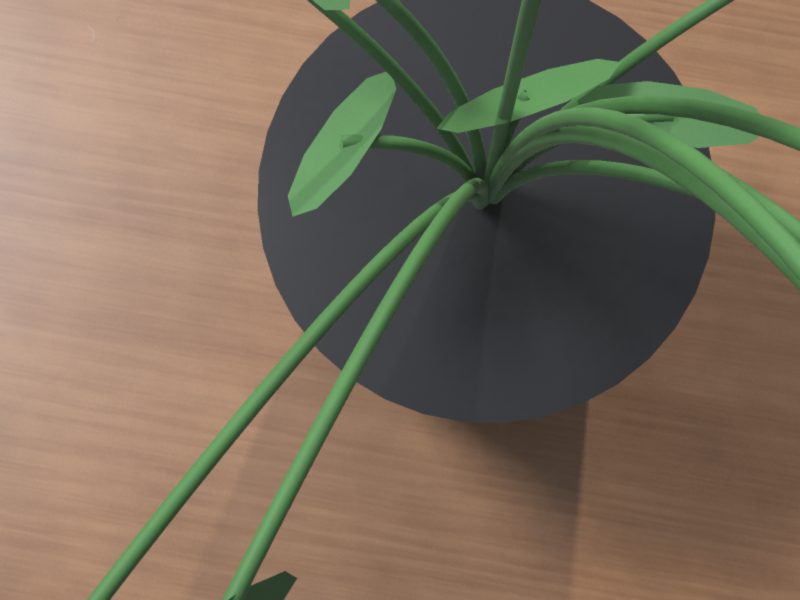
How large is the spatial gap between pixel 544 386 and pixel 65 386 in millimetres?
226

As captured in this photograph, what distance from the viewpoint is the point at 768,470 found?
2.189ft

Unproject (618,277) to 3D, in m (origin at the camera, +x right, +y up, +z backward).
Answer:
(0.071, 0.007, -0.543)

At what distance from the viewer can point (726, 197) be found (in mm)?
292

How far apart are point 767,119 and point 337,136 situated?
7.18 inches

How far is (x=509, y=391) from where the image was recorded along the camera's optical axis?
0.537 metres

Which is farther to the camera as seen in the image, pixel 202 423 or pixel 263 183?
pixel 202 423

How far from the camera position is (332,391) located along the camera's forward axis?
1.188 feet

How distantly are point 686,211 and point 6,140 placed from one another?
295 mm

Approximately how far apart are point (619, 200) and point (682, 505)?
0.553 ft

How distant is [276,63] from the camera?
69.5 centimetres

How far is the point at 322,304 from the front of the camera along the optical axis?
1.777 ft

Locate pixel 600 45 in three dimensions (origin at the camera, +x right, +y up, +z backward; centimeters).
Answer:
(6.6, 8.4, -55.6)

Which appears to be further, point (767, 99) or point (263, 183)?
point (767, 99)

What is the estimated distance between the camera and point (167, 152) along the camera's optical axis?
0.689 metres

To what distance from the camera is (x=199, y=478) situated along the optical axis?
1.194 feet

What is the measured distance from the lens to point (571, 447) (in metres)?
0.669

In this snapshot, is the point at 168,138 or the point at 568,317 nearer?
the point at 568,317

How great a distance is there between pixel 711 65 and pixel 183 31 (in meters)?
0.220

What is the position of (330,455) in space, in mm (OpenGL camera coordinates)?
(-28, -62, -668)

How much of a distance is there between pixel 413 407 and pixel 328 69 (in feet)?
0.379
